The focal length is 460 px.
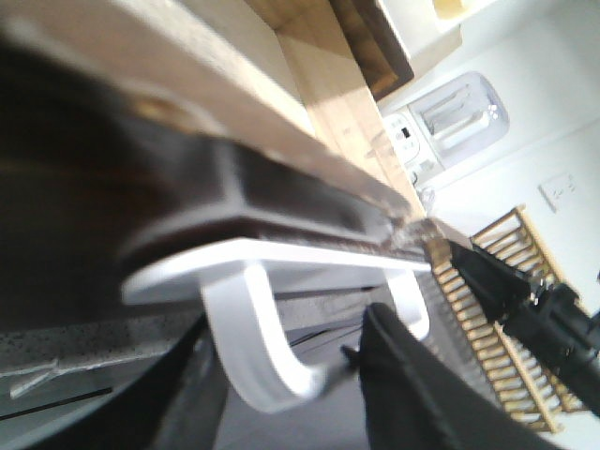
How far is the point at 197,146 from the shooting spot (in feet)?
0.186

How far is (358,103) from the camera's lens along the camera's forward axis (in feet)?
1.164

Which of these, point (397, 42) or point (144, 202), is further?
point (397, 42)

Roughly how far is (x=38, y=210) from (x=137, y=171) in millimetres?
18

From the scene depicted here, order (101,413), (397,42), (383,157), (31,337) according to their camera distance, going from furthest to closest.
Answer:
(383,157)
(397,42)
(31,337)
(101,413)

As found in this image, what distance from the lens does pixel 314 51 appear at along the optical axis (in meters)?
0.376

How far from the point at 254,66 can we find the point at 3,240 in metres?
0.248

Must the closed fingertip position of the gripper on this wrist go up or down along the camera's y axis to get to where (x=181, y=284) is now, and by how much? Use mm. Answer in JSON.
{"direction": "up", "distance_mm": 17}

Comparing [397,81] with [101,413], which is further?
[397,81]

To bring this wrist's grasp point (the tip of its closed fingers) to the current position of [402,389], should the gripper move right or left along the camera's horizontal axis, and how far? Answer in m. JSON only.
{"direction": "right", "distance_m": 0.019}

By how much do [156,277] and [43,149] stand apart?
0.132 feet

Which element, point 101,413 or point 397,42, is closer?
point 101,413

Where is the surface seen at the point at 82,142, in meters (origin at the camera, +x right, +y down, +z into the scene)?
(-0.025, -0.007, 0.053)

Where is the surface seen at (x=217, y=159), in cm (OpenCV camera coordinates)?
(-1.1, -0.6, 6.1)

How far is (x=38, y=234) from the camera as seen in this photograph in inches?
2.95

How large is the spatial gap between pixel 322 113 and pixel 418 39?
0.293 feet

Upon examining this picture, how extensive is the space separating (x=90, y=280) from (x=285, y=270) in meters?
0.044

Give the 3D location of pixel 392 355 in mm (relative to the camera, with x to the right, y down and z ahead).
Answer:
(18, 29, 89)

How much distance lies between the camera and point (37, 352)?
218 mm

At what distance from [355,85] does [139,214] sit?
1.003 ft

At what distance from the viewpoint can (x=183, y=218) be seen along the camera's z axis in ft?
0.259

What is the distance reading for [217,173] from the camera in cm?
6.5

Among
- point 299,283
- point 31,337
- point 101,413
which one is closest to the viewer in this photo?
point 101,413

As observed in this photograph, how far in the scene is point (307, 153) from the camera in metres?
0.070

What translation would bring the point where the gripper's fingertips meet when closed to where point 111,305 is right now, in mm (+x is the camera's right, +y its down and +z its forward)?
(-54, -5, 16)

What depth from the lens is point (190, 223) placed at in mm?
82

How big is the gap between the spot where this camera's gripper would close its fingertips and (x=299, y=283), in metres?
0.028
